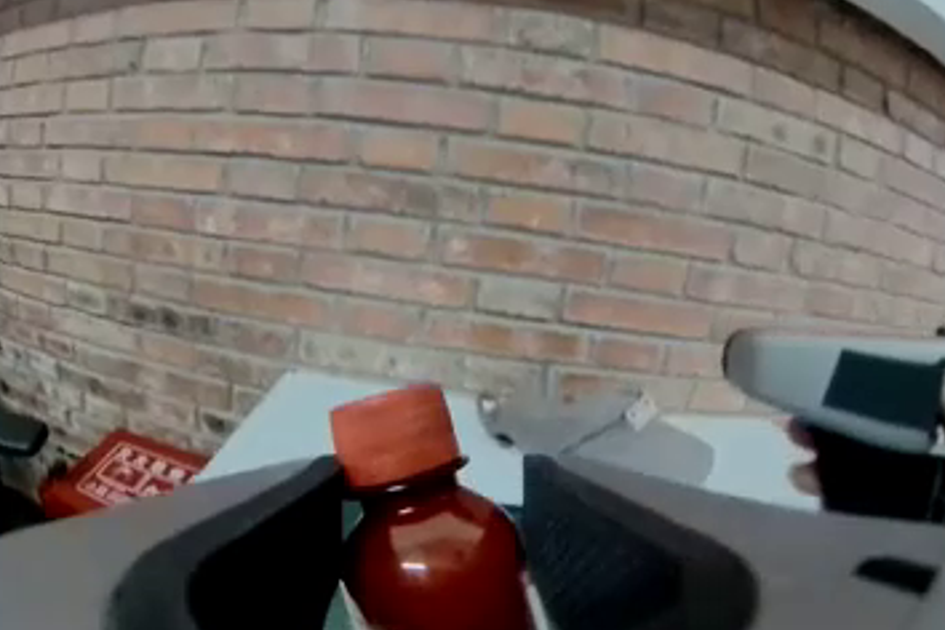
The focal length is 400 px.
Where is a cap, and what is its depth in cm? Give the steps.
Location: (396, 433)
Edge pixels: (338, 453), (451, 421)
Size in the image = sqrt((451 - 338)^2 + (453 - 421)^2) = 117 px
True size ≈ 2.6 cm
Depth = focal length * true size / size in the image = 400 * 2.6 / 117 = 8.9 cm
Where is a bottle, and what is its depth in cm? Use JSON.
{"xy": [449, 625], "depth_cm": 6.8}
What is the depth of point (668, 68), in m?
0.461
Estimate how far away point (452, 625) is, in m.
0.068
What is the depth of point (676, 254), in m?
0.510
